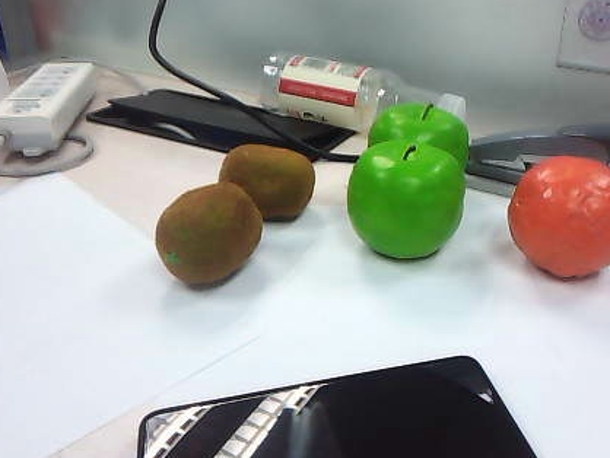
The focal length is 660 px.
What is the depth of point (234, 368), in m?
0.353
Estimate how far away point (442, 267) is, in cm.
44.1
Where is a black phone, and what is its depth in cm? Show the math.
Location: (340, 444)
Edges: (139, 432), (521, 432)
Size in the image = 521 - 139 = 382 px
Actual size: about 17.3 cm
Depth = focal length * actual size / size in the image = 660 * 17.3 / 382 = 29.9 cm
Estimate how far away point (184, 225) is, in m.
0.399
